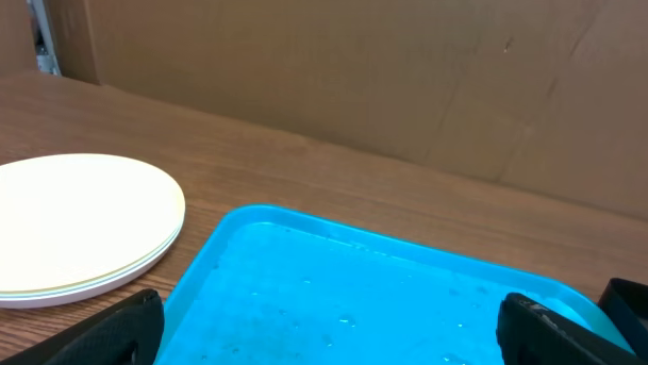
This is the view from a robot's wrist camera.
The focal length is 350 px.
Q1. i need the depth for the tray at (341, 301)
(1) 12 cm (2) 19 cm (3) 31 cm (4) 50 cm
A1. 3

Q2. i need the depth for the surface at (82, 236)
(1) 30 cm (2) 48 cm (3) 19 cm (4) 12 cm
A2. 1

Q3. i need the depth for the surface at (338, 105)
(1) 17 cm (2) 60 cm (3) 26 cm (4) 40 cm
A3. 2

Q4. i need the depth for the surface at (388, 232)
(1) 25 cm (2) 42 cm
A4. 2

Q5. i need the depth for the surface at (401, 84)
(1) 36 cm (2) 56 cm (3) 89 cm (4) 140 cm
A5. 2

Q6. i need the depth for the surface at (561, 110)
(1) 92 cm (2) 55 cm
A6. 2

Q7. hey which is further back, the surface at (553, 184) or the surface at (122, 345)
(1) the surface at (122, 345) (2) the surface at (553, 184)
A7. 2

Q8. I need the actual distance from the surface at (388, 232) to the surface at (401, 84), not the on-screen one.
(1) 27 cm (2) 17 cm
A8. 1

